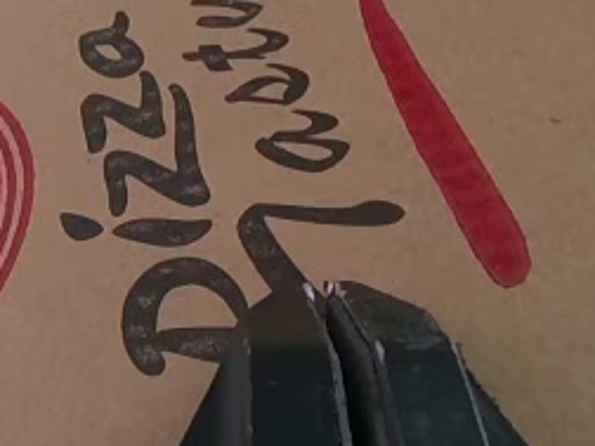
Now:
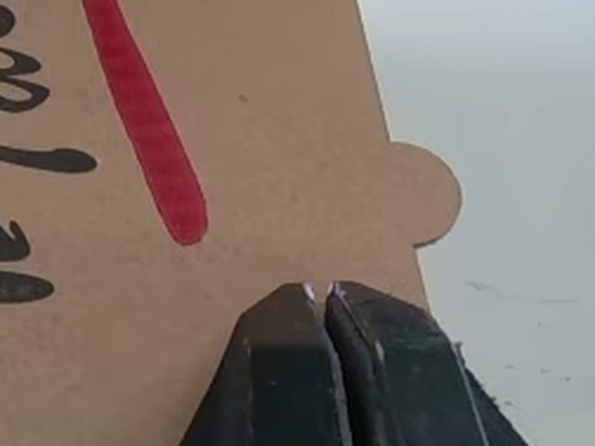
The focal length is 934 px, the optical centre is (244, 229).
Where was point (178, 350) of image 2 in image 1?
out of view
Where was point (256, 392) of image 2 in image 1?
on the gripper
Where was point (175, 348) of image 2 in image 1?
out of view
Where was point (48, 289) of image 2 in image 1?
out of view
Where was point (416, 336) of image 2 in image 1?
on the gripper
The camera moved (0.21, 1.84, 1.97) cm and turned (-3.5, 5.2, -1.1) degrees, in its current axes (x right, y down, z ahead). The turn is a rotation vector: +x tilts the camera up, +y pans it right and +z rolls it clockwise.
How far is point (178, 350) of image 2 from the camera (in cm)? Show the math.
Match in image 1: out of view, so can't triangulate
Depth ~ 10.3 cm
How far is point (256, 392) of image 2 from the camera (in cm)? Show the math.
Match in image 1: it moves with the camera, so can't triangulate
Depth ~ 7.2 cm
